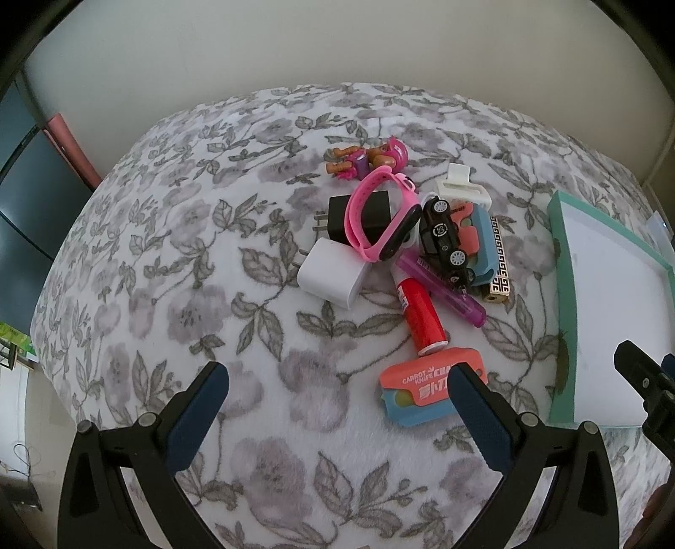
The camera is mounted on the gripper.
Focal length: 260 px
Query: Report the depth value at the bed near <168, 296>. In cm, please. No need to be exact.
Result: 22 centimeters from the camera.
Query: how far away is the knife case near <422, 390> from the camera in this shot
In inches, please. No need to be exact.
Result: Roughly 6 inches.
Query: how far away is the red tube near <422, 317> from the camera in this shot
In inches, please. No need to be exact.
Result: About 6 inches from the camera.
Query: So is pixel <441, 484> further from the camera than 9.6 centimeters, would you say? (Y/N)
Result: Y
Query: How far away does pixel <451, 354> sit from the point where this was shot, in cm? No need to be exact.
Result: I'd estimate 15 centimeters.
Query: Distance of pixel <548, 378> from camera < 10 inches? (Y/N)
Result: Y
